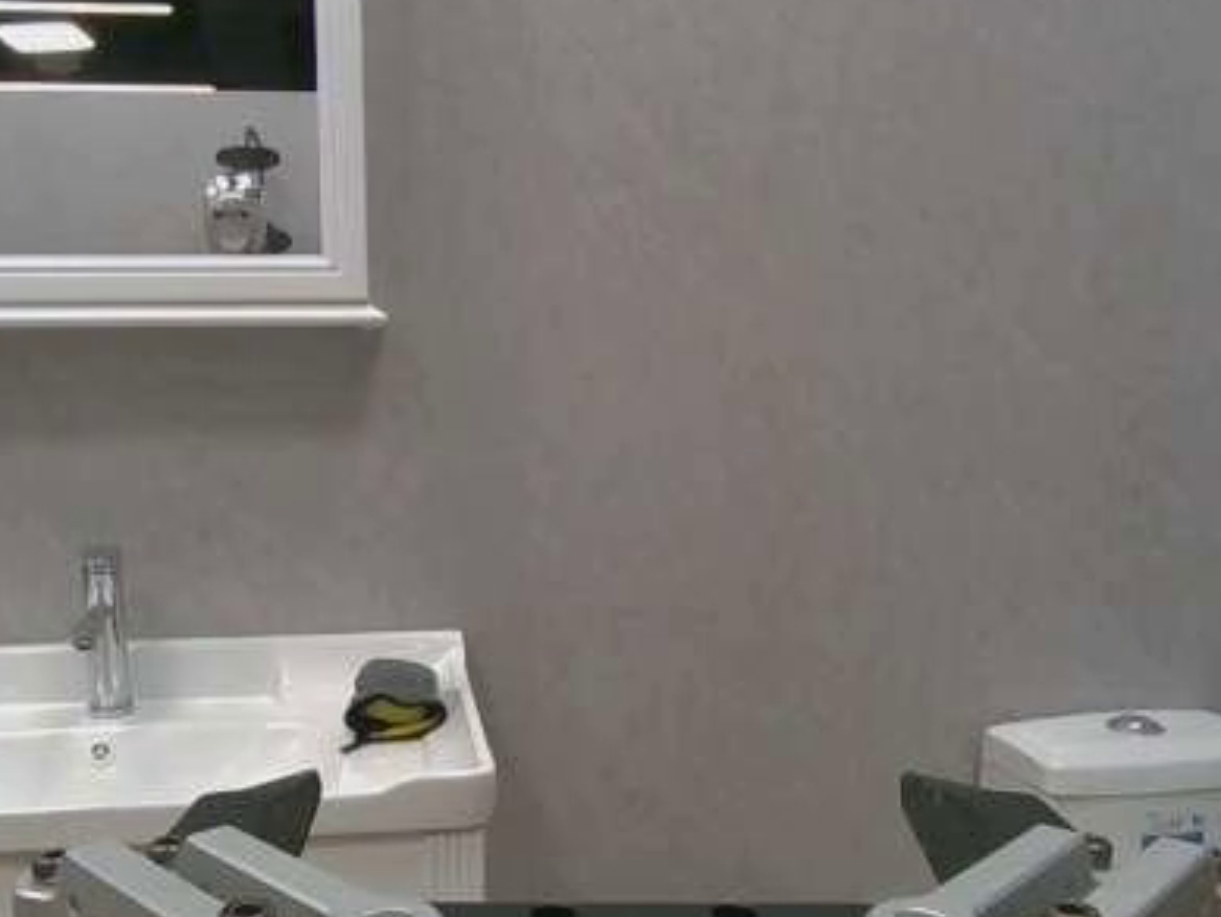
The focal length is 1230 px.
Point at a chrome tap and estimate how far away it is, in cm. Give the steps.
Position in the image: (98, 632)
Opposite edges: (91, 551), (107, 716)
Apparent size = √((107 − 91)² + (716 − 551)²) = 166 px
Real size ≈ 19.1 cm
Distance from the camera = focal length × real size / apparent size = 1230 × 19.1 / 166 = 141.5 cm
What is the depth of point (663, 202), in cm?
145.0
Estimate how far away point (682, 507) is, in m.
1.51
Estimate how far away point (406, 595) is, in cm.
147.9
